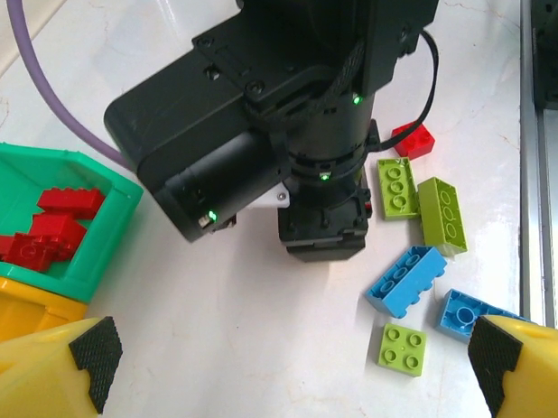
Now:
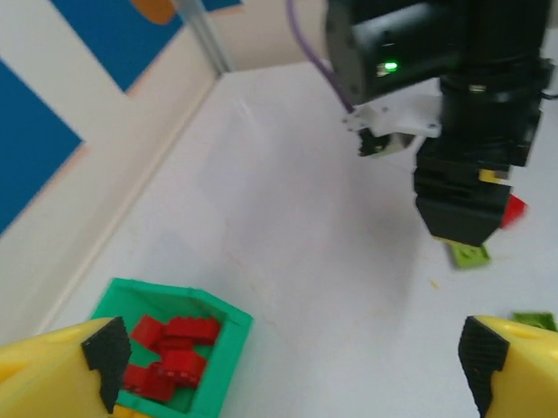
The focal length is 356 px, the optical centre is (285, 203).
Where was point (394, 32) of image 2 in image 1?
moved
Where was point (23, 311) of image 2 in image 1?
out of view
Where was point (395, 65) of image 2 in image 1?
moved
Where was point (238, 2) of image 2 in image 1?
out of view
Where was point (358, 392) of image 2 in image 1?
[248, 260]
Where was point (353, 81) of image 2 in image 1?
moved
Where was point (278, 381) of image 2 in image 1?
[167, 253]
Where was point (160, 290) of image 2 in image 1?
[28, 152]
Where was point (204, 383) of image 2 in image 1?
[81, 250]
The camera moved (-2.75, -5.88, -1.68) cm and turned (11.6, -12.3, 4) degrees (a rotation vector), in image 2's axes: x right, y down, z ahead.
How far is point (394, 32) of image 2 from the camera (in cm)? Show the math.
Match in image 1: it moved, so can't triangulate
Depth ≈ 17.8 cm
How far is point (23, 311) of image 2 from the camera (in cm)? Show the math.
Match in image 1: out of view, so can't triangulate
Depth ≈ 52.6 cm
